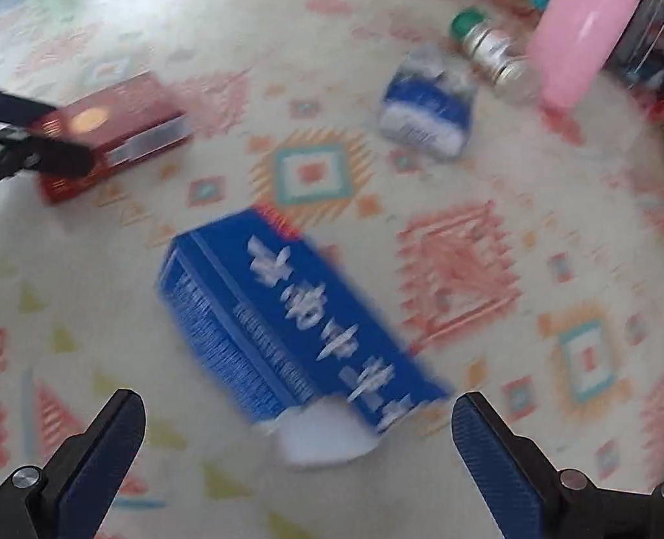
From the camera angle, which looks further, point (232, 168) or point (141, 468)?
point (232, 168)

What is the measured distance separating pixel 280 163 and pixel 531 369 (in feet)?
0.56

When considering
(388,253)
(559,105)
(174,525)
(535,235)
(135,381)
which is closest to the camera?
(174,525)

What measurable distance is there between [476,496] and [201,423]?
11.9 cm

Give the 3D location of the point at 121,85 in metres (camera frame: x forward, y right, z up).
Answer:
(0.196, -0.123, 0.112)

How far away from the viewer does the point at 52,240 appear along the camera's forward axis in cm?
16.6

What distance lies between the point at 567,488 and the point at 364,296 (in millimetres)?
126

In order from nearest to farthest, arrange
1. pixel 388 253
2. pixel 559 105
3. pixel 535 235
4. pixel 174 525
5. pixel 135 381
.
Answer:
1. pixel 174 525
2. pixel 135 381
3. pixel 388 253
4. pixel 535 235
5. pixel 559 105

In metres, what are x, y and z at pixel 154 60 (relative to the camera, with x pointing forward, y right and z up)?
(0.251, -0.131, 0.161)

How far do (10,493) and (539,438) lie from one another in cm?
19.9

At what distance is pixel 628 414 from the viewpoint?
17.2 centimetres

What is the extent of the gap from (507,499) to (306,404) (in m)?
0.07

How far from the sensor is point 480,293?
19.2cm

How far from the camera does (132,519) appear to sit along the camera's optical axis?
11.6 cm

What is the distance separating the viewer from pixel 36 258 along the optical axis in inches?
6.30

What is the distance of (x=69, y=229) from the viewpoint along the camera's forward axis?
0.562 feet

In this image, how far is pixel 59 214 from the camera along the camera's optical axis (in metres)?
0.17

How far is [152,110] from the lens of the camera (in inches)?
7.41

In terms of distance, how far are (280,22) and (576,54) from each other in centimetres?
25.8

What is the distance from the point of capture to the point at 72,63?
243 millimetres

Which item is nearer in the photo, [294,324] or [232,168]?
[294,324]

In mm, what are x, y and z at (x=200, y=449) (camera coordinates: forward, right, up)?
(136, -50, -69)

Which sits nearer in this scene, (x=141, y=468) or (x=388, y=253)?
(x=141, y=468)
